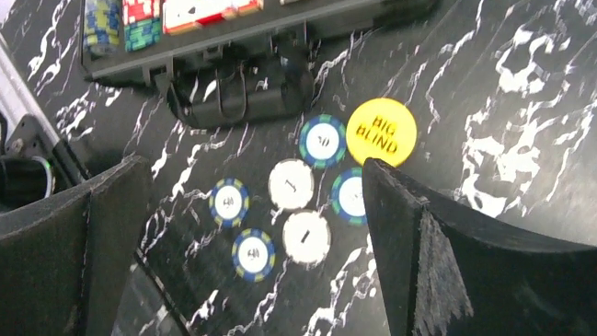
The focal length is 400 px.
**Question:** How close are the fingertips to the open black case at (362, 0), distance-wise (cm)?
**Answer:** 15.9

